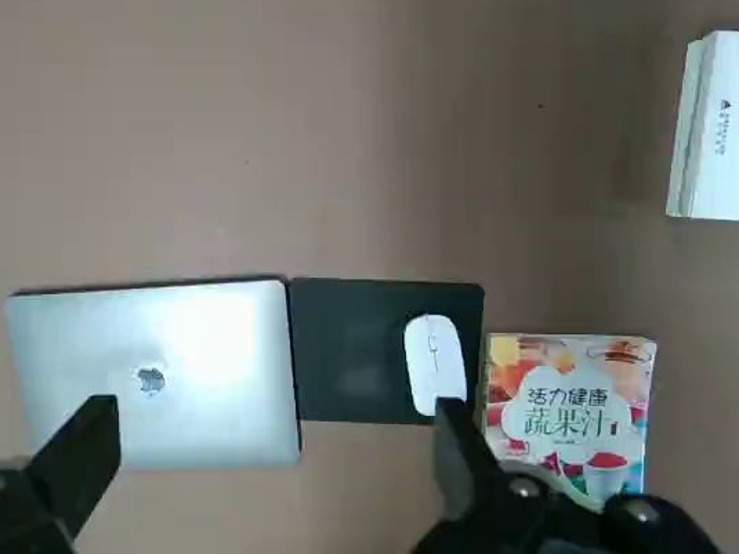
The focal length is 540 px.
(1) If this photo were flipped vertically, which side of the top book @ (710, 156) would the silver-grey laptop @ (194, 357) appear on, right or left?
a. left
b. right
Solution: a. left
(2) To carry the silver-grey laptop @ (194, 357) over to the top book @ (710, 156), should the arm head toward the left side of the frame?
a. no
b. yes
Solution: a. no
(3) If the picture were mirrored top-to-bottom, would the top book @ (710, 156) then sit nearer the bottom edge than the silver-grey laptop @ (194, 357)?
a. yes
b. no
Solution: a. yes
